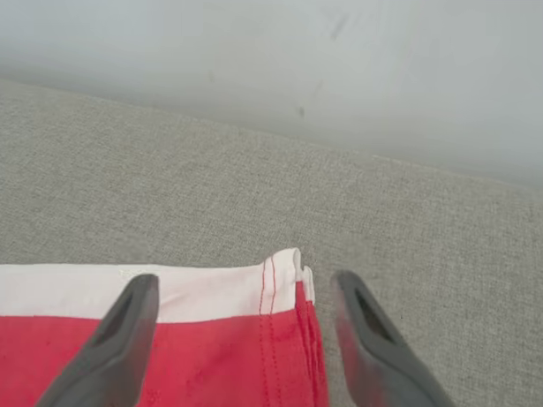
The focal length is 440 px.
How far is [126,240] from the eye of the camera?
0.733ft

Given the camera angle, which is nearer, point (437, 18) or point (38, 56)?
point (437, 18)

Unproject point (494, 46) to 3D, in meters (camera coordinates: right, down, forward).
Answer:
(0.160, -0.112, 0.332)

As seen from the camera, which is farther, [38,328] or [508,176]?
[508,176]

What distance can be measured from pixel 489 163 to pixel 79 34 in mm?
418

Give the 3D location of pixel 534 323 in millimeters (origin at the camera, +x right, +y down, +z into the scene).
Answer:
(116, 53, 185)

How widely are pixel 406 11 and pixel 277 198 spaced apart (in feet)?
0.62

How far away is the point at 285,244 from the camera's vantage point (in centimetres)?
21.8

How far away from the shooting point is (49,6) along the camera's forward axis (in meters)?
0.45

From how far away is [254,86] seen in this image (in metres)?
0.43

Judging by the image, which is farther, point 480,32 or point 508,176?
point 508,176

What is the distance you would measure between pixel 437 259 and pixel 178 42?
0.33 metres

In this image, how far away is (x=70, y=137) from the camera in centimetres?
28.8

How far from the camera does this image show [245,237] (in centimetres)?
22.3

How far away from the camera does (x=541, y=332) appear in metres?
0.18

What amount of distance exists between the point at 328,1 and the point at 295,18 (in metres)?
0.03

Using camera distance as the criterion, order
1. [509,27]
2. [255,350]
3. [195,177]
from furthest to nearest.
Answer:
[509,27] → [195,177] → [255,350]

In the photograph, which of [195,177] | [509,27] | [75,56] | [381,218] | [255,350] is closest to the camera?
[255,350]

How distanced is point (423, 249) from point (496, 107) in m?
0.20

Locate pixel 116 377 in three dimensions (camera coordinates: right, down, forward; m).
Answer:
(-0.029, 0.032, 0.075)

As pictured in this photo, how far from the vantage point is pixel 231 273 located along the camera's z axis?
8.05 inches

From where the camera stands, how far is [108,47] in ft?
1.51

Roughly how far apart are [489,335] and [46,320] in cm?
20.0
